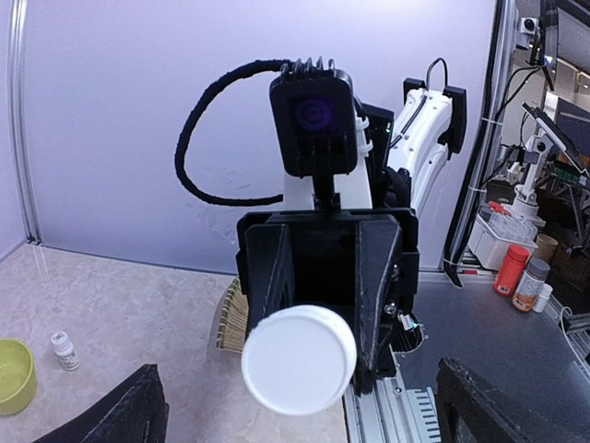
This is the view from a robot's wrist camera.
To reach the small white bottle, does the lid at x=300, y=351 need to go left or right, judging by the image?
Left.
The small white bottle is fixed in place. Closer to the camera or farther from it: which way does the lid have to go to reach it?
Farther.
The gripper should line up with the lid. Does that mean moving down or up in the image?
Up.
